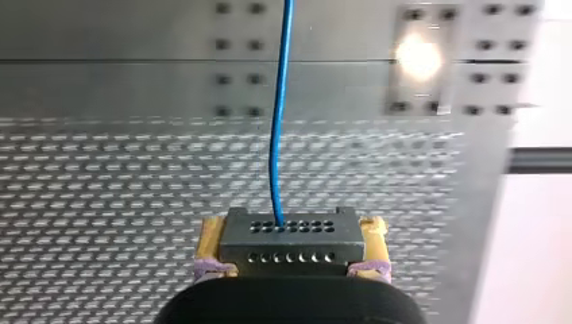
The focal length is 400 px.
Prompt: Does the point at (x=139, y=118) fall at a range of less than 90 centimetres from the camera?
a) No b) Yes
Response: b

